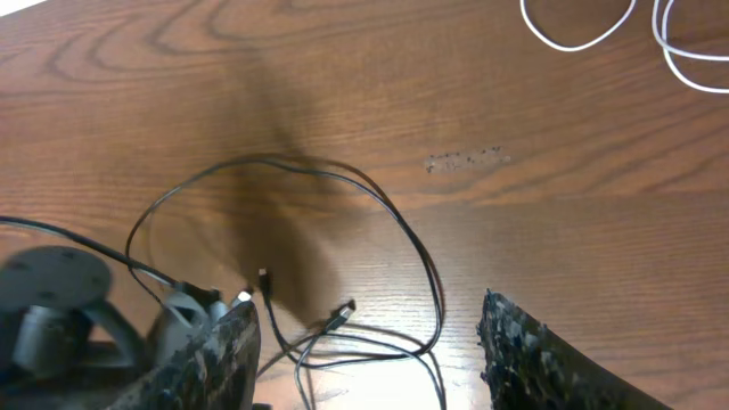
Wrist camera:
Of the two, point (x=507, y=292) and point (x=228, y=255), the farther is point (x=228, y=255).
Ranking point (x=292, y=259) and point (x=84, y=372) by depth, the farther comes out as point (x=292, y=259).
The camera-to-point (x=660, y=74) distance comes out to thirty-one centimetres.
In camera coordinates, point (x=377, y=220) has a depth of thirty-nine centimetres.
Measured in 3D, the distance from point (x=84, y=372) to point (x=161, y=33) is forty-two centimetres.
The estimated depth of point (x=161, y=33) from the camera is forty-eight centimetres.
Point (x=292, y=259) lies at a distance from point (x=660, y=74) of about thirty-nine centimetres.
